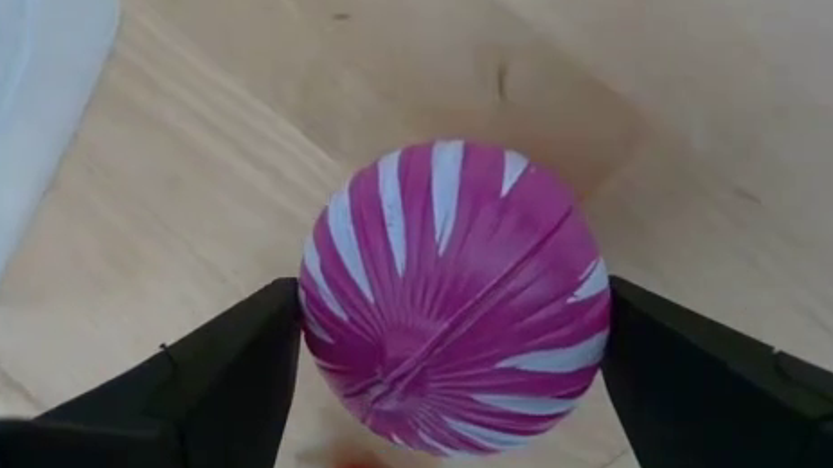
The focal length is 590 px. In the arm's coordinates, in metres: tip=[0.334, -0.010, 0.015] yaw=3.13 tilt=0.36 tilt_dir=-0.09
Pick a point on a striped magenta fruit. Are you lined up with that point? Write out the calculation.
Striped magenta fruit: at (456, 296)
Spot straight below the gripper: (444, 300)
Offset right in the picture ≈ 0.006 m
Offset up in the picture ≈ 0.011 m
Picture right, in the arm's axes = (cos(yaw), sin(yaw)) = (cos(3.13), sin(3.13)) = (-1.000, 0.012)
Picture up, in the arm's axes = (-sin(yaw), cos(yaw)) = (-0.012, -1.000)
Move = offset right × picture right + offset up × picture up = 0.006 × (-1.000, 0.012) + 0.011 × (-0.012, -1.000) = (-0.006, -0.011) m
Goal = tip + move = (0.334, -0.010) + (-0.006, -0.011) = (0.328, -0.021) m
Distance to move = √((-0.006)² + (-0.011)²) = 0.013 m
Lined up (within 0.02 m)? 0.013 < 0.02, so yes
